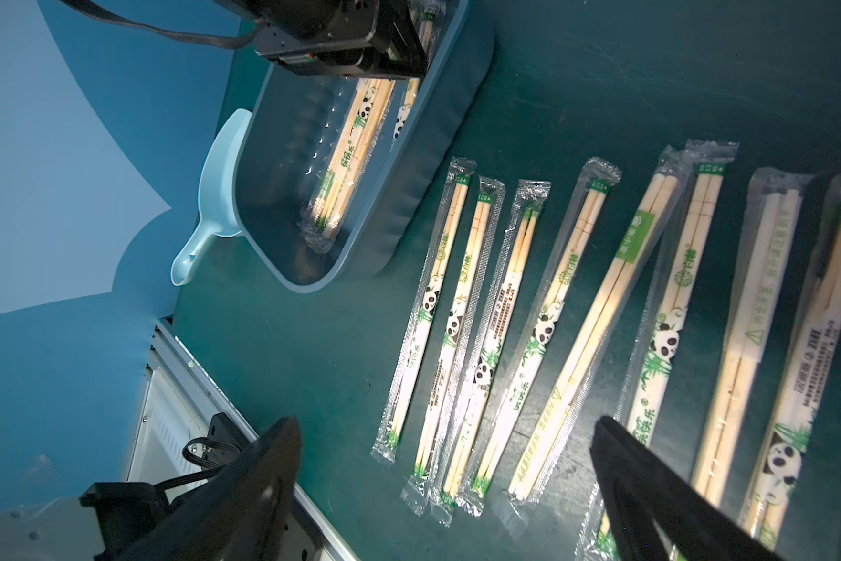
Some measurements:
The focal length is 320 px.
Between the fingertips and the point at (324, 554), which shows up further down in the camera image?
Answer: The point at (324, 554).
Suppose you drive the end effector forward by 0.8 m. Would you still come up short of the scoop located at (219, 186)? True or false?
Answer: False.
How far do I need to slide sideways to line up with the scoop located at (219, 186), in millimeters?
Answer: Left by 277 mm.
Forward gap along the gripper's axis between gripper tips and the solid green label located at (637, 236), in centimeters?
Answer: 10.5 cm.
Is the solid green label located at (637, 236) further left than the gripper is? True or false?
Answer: False.
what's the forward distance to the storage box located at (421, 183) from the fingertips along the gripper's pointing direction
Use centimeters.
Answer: 17.6 cm.
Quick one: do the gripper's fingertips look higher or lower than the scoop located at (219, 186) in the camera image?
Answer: Lower.
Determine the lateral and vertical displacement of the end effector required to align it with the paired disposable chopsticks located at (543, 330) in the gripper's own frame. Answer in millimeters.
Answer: Right by 66 mm and down by 38 mm.
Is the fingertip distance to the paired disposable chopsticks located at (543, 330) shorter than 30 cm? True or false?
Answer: True.
